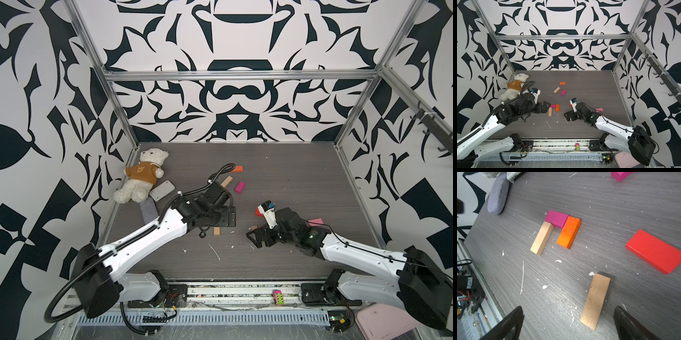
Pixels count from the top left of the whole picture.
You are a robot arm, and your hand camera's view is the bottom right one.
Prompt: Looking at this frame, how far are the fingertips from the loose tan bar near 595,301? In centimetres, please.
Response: 6 centimetres.

